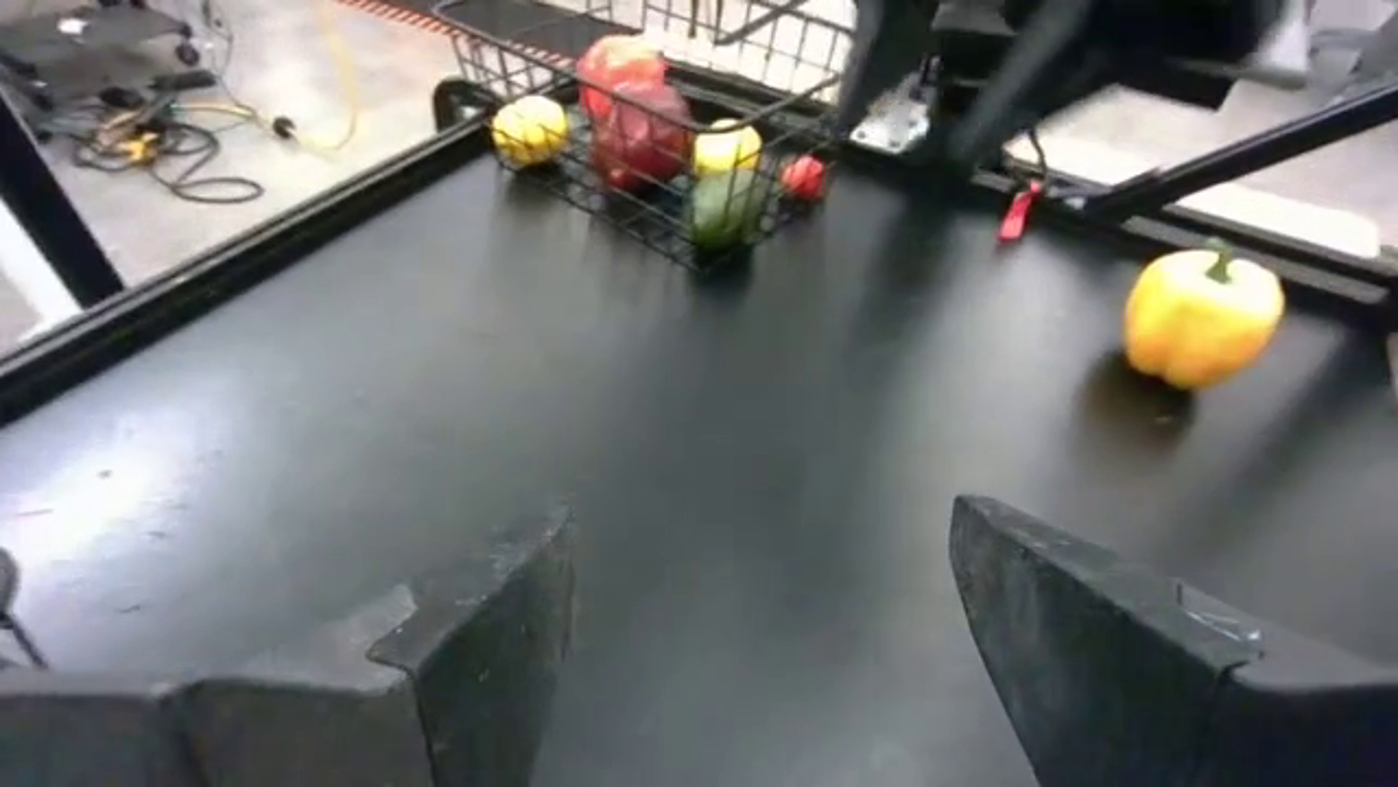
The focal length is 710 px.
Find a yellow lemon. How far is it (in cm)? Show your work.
Pixel: (531, 119)
Edges: (492, 131), (566, 131)
Size in pixels = 566 - 492 = 74 px
Real size ≈ 6.0 cm
Depth = focal length × real size / size in pixels = 710 × 6.0 / 74 = 57.6 cm
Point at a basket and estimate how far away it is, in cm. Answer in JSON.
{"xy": [759, 66], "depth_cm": 75.6}
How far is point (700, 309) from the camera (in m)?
0.483
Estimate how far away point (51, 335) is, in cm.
40.4
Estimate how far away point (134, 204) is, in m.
2.070
